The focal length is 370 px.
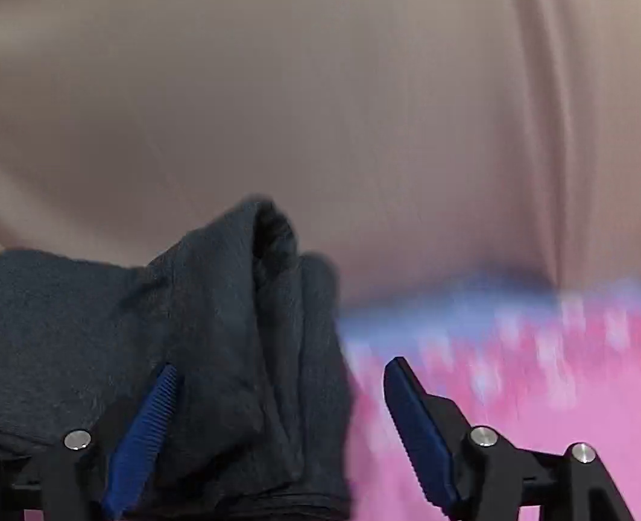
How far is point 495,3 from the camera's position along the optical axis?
26.9 centimetres

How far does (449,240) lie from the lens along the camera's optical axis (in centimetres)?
42.1

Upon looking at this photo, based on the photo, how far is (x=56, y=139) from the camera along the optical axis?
305 millimetres

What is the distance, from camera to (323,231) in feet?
1.239

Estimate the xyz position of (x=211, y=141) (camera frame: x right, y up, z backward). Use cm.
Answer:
(-9.9, 11.1, -32.2)

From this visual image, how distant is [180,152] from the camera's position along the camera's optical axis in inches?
12.75

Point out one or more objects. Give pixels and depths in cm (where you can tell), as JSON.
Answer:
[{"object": "beige curtain", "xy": [282, 85], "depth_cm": 30.1}, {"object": "pants", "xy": [71, 350]}]

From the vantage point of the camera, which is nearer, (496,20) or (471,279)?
(496,20)

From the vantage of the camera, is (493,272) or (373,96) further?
(493,272)

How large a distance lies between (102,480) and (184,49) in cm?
32.9

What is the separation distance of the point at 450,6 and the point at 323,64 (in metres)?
0.139

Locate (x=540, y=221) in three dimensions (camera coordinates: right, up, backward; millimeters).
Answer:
(264, 47, -385)

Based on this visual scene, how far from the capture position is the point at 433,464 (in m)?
0.074

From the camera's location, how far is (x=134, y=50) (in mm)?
270

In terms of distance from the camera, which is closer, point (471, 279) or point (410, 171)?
point (410, 171)

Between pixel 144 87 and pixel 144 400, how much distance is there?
30.7cm

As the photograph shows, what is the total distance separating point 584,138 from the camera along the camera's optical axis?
1.049 feet

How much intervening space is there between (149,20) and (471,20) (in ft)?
0.979
